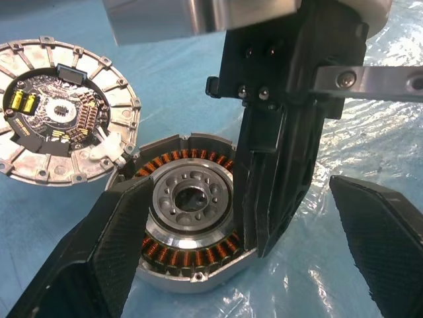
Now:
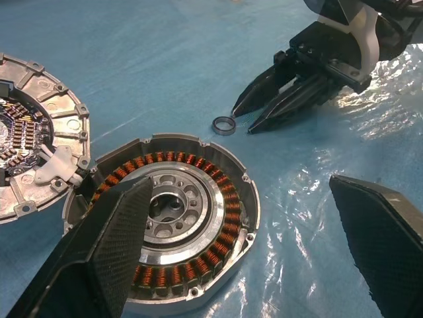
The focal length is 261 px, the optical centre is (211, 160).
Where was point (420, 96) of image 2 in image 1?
out of view
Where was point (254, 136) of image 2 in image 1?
hidden
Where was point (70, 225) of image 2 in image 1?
hidden
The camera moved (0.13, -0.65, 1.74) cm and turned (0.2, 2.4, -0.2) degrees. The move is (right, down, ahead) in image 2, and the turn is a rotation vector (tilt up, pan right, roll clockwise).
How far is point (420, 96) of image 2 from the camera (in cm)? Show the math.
Same point in image 1: out of view, so can't triangulate
Estimated depth ≈ 27.6 cm
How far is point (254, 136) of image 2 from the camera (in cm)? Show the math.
Same point in image 1: hidden, so can't triangulate
Estimated depth ≈ 21.3 cm
